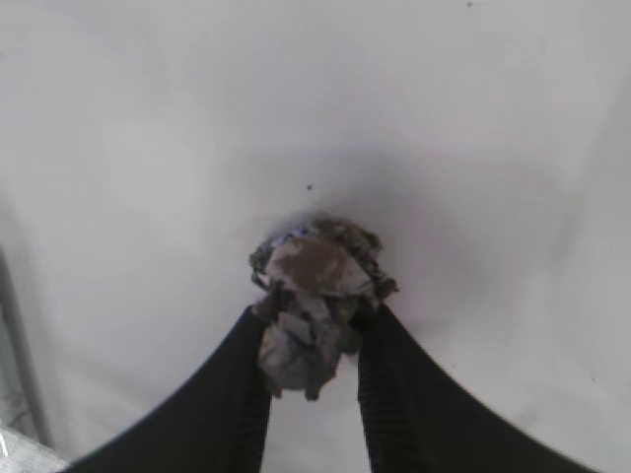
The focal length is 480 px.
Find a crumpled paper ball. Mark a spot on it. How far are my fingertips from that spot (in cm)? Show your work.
Where the fingertips would meet: pixel (312, 319), depth ≈ 12.1 cm
Crumpled paper ball: pixel (314, 296), depth ≈ 9.6 cm
Forward = object depth − fingertip depth = 9.6 − 12.1 = -2.5 cm
Right of the fingertips ≈ 0.0 cm
Down from the fingertips ≈ -1.0 cm
Straight-line distance = √(forward² + right² + down²) = √((-2.5)² + 0.0² + (-1.0)²) = 2.7 cm
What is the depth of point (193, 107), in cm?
10.7
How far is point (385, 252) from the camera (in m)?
0.117
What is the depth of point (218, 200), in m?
0.112
